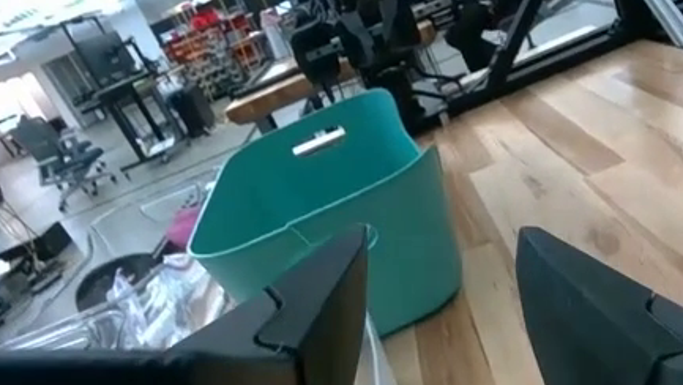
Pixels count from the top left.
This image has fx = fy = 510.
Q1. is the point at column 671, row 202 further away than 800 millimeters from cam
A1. nope

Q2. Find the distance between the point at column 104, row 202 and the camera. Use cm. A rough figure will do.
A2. 430

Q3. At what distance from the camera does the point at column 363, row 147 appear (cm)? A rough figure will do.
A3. 59

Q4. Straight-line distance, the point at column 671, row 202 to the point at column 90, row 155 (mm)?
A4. 5126

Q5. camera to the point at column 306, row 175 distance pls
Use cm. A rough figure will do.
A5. 60

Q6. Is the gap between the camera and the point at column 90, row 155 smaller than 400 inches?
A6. yep

